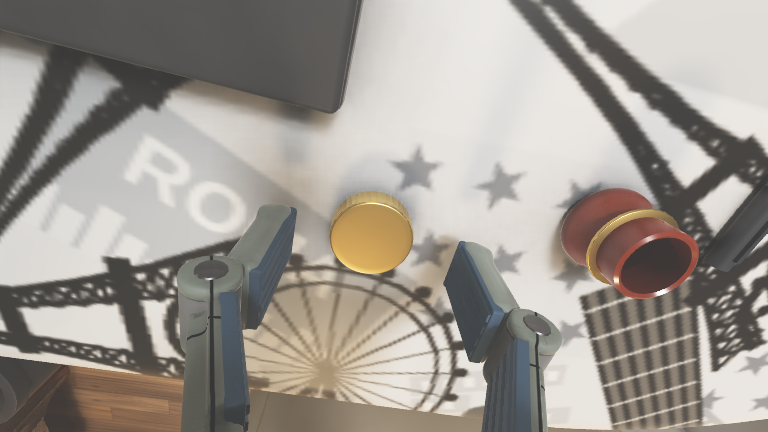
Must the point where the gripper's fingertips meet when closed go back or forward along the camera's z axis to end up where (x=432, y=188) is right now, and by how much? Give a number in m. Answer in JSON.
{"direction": "forward", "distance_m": 0.019}

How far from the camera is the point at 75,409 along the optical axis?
1.356 metres

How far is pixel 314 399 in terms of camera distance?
26.65 inches

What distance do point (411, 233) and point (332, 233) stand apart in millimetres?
34

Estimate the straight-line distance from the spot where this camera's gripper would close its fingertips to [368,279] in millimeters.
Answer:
43

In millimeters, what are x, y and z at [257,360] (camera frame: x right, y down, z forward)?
(-73, 84, 190)

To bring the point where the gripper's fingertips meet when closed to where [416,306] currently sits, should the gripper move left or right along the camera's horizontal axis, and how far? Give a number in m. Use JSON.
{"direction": "right", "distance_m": 0.021}

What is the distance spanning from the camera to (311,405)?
66.4cm

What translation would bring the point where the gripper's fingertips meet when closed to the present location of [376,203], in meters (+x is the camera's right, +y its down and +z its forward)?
(0.000, -0.022, 0.009)

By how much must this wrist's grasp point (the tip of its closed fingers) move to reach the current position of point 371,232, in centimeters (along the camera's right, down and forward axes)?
(-0.2, -1.0, 1.5)

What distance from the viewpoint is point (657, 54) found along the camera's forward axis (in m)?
0.123

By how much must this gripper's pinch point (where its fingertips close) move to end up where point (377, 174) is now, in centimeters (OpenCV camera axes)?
(0.1, -3.5, 1.6)

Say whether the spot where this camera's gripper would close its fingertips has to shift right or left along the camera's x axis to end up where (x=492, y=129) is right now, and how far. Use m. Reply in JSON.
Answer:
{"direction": "right", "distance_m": 0.048}

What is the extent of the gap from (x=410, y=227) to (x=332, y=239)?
0.111ft

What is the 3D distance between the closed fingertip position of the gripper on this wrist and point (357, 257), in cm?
2.2

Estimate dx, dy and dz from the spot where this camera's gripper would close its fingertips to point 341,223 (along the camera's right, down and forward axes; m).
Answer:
(-0.014, -0.014, 0.012)

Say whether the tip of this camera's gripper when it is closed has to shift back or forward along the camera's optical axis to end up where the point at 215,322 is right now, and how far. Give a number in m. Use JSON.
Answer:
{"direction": "back", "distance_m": 0.055}

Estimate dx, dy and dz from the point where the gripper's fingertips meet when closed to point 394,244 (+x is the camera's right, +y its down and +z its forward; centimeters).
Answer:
(0.8, -0.5, 1.7)

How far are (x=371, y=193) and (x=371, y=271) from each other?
0.117 ft

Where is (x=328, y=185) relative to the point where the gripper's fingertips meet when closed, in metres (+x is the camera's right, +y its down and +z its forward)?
(-0.021, -0.030, 0.017)
